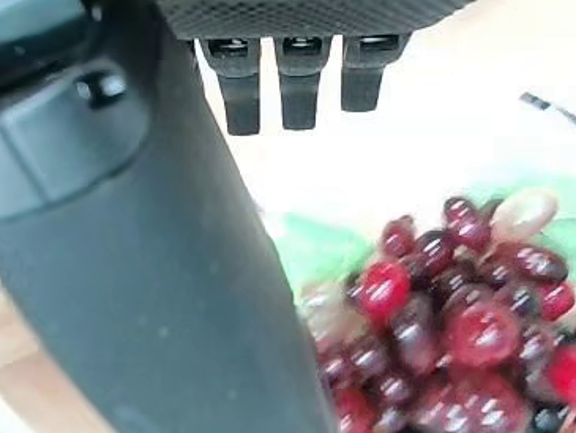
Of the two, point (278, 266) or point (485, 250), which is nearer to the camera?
point (278, 266)

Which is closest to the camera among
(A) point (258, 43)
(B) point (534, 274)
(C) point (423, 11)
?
(C) point (423, 11)

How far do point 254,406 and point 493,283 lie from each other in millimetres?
170

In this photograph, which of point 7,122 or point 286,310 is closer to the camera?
point 7,122

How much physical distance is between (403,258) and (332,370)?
0.202ft

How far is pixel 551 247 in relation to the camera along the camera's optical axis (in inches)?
8.53

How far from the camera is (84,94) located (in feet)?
0.15

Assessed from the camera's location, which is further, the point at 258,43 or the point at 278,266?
the point at 258,43

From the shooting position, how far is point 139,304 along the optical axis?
6.0cm

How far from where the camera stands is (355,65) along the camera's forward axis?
4.90 inches

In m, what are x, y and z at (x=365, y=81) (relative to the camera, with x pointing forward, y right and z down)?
(0.141, 0.022, -0.040)

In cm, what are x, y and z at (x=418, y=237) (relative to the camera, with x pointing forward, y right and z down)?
(23.6, 6.1, 0.9)

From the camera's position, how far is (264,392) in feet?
0.26

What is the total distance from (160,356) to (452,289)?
18.1cm

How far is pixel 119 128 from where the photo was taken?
1.98 inches

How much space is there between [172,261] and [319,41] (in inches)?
2.96

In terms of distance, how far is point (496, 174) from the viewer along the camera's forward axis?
220 mm

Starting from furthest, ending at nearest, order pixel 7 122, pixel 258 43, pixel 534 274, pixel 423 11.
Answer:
pixel 534 274 > pixel 258 43 > pixel 423 11 > pixel 7 122

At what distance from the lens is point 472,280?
22.2 cm

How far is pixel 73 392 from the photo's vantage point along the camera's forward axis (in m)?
0.29

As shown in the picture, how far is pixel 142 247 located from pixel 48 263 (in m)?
0.01

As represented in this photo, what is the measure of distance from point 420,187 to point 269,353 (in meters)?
0.18

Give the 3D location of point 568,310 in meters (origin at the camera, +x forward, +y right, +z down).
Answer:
(0.215, 0.115, 0.038)
